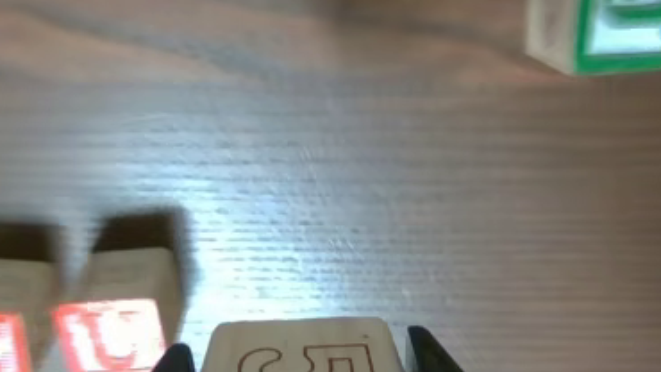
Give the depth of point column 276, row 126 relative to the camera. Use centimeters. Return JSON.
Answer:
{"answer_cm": 18.0}
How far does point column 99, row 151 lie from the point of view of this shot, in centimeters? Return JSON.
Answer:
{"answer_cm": 17.9}
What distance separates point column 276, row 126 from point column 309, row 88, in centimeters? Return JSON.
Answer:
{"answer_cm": 1.6}
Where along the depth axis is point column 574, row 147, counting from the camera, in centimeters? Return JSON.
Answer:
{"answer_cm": 18.9}
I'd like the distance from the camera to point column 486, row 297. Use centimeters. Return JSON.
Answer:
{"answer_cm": 21.0}
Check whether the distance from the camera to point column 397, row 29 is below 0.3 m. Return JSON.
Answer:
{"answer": true}
